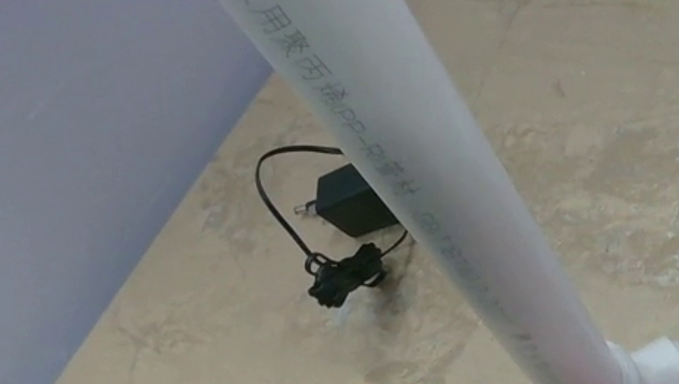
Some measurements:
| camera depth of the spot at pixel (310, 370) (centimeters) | 30.0 |
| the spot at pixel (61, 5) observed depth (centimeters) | 46.5 |
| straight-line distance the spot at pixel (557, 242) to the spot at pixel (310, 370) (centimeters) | 12.8 |
